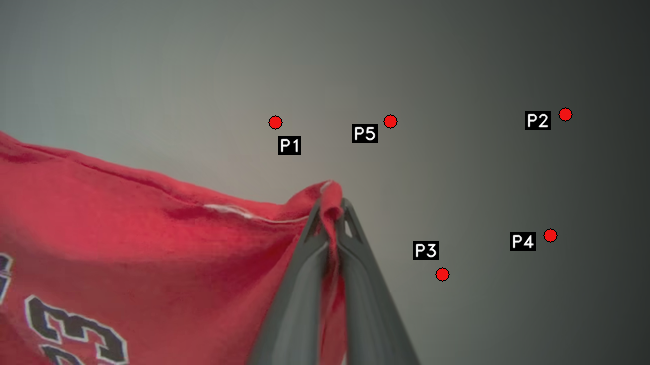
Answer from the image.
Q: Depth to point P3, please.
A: 37.0 cm
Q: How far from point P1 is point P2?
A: 37.8 cm
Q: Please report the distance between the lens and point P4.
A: 32.3 cm
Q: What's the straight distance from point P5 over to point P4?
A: 26.3 cm
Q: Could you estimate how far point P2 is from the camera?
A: 29.6 cm
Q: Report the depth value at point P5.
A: 33.0 cm
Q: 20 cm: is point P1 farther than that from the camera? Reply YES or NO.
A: YES
